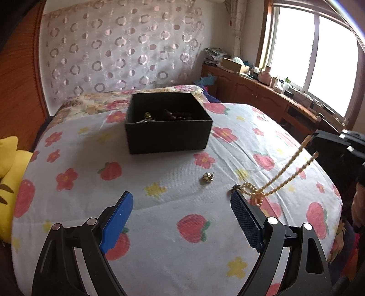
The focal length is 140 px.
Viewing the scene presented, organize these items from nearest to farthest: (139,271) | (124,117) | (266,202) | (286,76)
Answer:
(139,271) < (266,202) < (124,117) < (286,76)

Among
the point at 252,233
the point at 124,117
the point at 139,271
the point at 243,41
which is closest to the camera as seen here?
the point at 252,233

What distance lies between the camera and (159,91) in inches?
47.41

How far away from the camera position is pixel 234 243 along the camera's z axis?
0.414 feet

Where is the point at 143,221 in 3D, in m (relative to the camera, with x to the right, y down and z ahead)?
(-0.042, 0.074, 0.138)

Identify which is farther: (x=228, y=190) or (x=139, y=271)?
(x=228, y=190)

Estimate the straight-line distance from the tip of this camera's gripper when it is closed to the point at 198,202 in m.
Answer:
0.046

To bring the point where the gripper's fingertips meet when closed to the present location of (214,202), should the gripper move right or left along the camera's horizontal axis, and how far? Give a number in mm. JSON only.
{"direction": "right", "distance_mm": 41}

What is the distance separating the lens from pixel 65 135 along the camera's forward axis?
22.9 cm

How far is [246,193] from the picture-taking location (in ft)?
0.587

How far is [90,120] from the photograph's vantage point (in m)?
0.277

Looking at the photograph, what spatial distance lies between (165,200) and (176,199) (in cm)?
1.4

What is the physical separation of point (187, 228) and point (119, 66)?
203.2cm

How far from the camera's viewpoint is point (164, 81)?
189.7cm

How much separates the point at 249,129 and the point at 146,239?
321 millimetres

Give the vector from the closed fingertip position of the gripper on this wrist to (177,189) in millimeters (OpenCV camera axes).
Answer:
(-6, 9, 45)

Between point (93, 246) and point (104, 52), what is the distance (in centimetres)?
205.5

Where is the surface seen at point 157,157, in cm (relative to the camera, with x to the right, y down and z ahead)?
(-3.7, 0.4, 21.3)

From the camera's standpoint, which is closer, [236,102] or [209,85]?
[236,102]

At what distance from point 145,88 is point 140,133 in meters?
1.993

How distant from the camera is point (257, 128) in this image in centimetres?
33.2

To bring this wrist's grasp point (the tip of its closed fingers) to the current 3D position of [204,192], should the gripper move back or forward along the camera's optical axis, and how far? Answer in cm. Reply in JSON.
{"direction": "forward", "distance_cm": 4.5}

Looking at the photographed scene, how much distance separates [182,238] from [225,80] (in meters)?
1.936

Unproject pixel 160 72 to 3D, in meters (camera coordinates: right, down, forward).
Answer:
(-0.310, -1.197, 1.789)

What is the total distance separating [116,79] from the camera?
157.8 centimetres

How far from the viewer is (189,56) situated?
1.724 metres

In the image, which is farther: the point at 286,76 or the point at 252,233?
the point at 286,76
